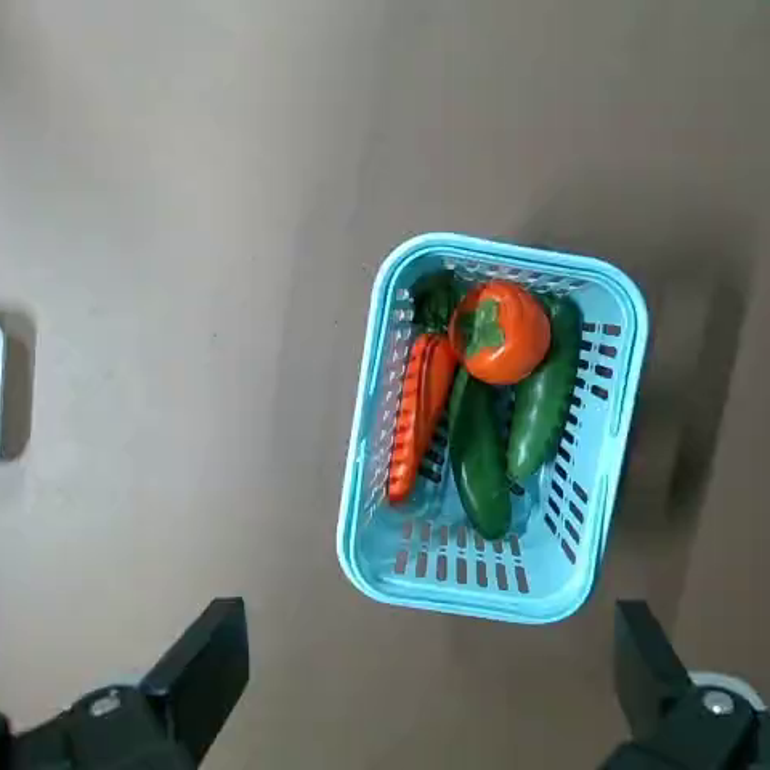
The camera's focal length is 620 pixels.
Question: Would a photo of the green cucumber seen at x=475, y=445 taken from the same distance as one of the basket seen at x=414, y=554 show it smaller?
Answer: yes

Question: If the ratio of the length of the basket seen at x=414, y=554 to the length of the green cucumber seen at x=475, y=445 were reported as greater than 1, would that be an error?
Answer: no

